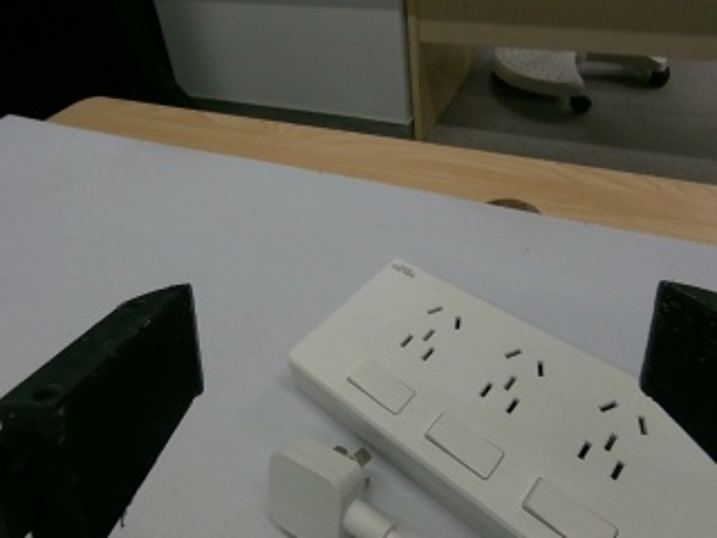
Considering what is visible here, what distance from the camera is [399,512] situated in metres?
0.200

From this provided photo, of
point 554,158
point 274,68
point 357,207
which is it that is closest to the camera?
point 357,207

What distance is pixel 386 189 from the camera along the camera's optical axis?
36.2cm

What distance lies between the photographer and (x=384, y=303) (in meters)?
0.248

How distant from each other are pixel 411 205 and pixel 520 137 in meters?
1.300

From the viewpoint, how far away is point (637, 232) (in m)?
0.296

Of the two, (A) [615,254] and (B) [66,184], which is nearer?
(A) [615,254]

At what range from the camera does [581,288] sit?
271 mm

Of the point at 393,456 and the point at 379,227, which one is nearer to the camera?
the point at 393,456

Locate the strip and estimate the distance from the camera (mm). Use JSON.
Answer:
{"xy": [509, 409], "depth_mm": 199}

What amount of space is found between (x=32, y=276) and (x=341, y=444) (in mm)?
258

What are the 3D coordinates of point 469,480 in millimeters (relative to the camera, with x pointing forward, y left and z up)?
(181, -42, -80)

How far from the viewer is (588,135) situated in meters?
1.468

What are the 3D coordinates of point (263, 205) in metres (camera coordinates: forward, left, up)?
(0.368, 0.071, 0.048)

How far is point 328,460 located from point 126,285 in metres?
0.206

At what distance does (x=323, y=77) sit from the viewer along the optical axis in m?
1.530

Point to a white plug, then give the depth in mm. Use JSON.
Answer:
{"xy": [319, 489], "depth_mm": 177}

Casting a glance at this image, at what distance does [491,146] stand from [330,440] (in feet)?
4.617

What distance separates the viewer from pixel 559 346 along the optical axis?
0.711 ft
